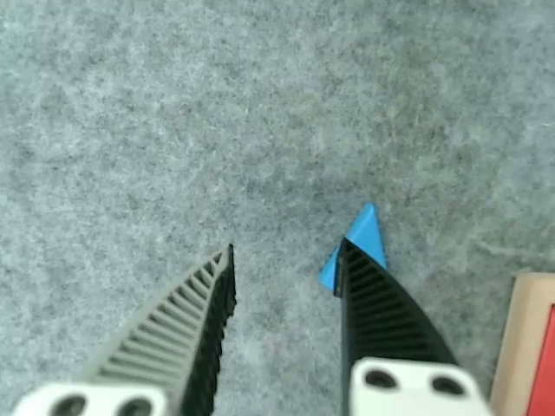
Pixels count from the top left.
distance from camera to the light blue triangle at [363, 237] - 139 millimeters.
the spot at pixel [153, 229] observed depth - 139 millimeters.
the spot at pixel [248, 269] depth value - 144 millimeters.
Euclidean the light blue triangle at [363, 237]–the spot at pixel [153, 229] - 74 millimeters.
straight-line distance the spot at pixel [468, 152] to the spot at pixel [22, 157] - 157 millimeters.
